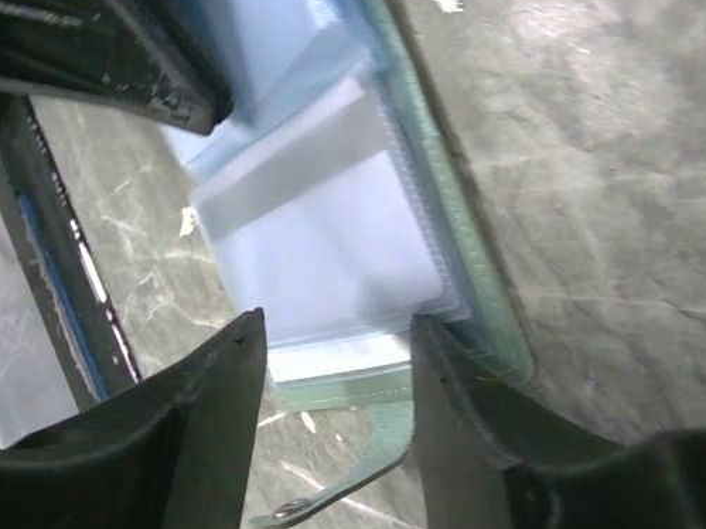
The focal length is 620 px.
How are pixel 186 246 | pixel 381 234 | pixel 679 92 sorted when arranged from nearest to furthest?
pixel 679 92
pixel 381 234
pixel 186 246

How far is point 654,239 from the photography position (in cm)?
10.9

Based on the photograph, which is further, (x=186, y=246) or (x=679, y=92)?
(x=186, y=246)

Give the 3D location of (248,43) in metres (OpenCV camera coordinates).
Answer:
(-0.027, -0.058, 0.159)

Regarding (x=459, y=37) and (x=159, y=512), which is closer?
(x=159, y=512)

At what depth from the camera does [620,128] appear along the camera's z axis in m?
0.11

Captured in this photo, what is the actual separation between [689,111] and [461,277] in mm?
58

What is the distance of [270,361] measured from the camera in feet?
0.65

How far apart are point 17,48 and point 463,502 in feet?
0.55

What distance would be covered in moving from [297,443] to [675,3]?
0.18 m

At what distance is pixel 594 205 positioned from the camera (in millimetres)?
115

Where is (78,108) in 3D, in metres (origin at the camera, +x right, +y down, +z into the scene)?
(-0.128, -0.073, 0.286)

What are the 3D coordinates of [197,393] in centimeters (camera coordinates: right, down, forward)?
(-2.3, 1.9, 9.2)

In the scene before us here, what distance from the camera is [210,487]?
90 mm

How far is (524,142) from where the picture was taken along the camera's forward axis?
12.2 cm

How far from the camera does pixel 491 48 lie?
0.399 ft

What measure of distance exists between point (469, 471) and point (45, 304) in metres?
0.40

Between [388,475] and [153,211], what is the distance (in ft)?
0.48

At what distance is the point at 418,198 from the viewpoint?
13.9 centimetres

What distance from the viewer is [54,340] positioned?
1.337 feet

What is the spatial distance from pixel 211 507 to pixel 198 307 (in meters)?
0.16

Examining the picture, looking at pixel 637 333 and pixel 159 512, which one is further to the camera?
pixel 637 333

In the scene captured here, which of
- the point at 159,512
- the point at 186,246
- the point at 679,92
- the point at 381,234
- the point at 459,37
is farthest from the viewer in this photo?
the point at 186,246
